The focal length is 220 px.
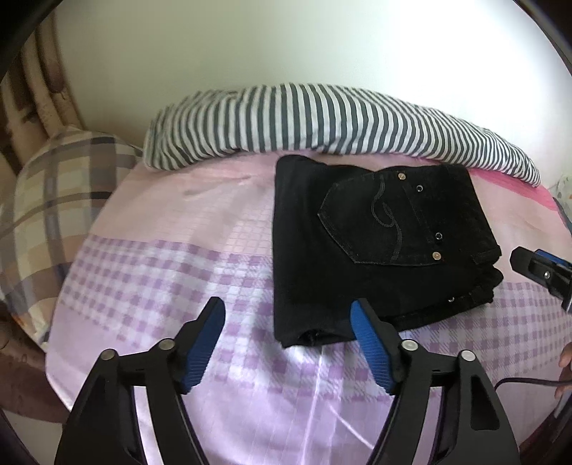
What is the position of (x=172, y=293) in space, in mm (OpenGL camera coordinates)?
(-127, -59, -220)

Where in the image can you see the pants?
(358,268)

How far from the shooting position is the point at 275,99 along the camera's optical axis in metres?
0.321

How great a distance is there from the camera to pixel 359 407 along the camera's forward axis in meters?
0.145

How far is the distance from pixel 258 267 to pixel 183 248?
102 millimetres

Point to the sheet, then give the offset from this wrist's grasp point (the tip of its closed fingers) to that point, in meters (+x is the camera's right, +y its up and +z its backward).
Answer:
[311, 386], offset (0.023, -0.093, -0.032)

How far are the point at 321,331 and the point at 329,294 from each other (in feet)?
0.107

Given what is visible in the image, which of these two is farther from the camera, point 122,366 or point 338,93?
point 338,93

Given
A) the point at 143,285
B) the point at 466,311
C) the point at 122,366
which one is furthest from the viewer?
the point at 143,285

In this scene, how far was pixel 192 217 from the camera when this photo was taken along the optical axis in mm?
287

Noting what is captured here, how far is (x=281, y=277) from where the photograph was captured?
0.580ft

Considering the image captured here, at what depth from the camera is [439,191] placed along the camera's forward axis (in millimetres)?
222

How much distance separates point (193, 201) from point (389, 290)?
28.4 centimetres

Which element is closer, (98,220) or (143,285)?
(143,285)

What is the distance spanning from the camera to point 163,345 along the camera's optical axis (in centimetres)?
6.7

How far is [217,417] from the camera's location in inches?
5.74

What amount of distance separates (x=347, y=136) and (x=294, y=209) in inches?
8.17

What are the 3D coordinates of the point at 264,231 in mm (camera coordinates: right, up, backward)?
(-26, 12, -269)

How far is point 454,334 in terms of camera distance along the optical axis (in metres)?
0.168
